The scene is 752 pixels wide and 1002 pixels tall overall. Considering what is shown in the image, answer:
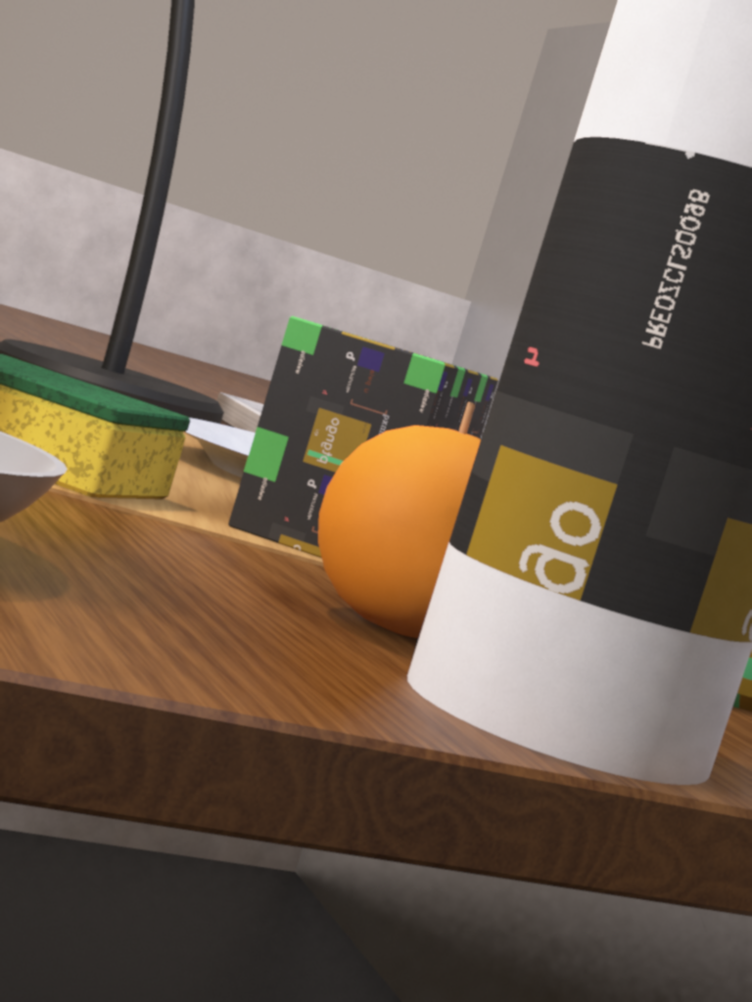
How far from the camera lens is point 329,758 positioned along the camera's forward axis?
37.2 centimetres

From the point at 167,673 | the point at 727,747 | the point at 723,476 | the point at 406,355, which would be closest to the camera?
the point at 167,673

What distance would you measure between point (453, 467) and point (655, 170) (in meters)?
0.124

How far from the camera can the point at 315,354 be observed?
62.7 cm

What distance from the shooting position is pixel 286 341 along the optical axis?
630 millimetres

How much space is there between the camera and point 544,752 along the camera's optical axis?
0.416m

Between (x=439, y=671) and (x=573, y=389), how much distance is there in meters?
0.083

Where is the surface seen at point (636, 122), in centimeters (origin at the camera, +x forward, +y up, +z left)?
(41.4, 9.6, -6.6)

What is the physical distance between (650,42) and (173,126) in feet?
2.140

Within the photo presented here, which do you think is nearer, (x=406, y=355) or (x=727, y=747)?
(x=727, y=747)

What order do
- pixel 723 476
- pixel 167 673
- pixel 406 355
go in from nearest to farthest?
pixel 167 673
pixel 723 476
pixel 406 355

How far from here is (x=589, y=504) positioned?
0.412m

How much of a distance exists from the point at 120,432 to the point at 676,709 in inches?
10.40

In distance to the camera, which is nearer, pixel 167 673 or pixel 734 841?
pixel 167 673

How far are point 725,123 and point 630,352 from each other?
0.060m

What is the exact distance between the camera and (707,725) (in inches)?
16.92

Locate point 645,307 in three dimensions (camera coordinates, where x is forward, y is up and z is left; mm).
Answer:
(408, 48, -67)

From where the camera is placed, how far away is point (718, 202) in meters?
0.403

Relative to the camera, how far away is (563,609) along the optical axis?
414 millimetres

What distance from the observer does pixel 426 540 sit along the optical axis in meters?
0.491

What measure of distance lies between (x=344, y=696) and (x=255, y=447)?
0.773 feet

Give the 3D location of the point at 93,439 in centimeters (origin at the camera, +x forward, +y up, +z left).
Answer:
(60.2, 2.3, 10.4)

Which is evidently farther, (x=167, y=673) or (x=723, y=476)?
(x=723, y=476)
